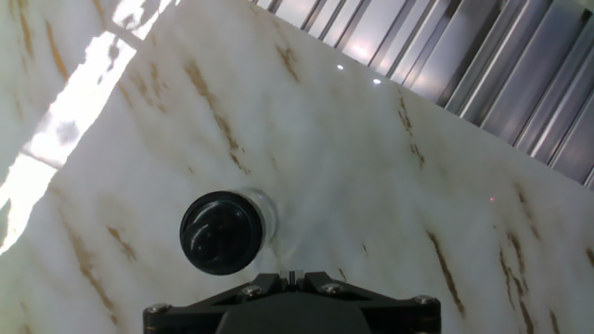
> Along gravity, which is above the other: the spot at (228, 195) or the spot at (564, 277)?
the spot at (228, 195)
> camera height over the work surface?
approx. 43.1 cm
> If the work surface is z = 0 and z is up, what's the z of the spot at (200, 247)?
approx. 14.7 cm
